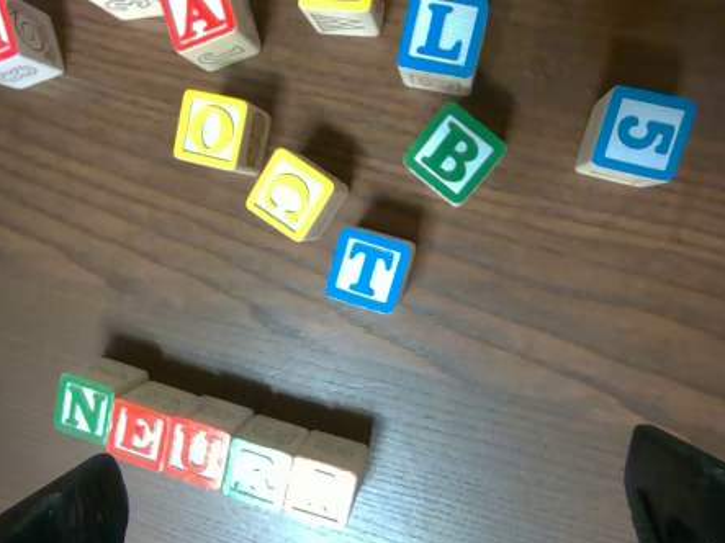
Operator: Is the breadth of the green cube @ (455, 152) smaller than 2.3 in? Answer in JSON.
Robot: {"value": true}
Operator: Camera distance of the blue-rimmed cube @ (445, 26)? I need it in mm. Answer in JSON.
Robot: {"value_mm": 203}
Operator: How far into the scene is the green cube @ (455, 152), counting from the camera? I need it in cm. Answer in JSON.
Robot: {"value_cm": 20.8}
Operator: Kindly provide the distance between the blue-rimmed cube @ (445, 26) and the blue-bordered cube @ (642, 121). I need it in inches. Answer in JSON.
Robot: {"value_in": 3.2}
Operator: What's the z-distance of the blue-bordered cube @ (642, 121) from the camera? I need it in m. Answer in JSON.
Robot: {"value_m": 0.194}
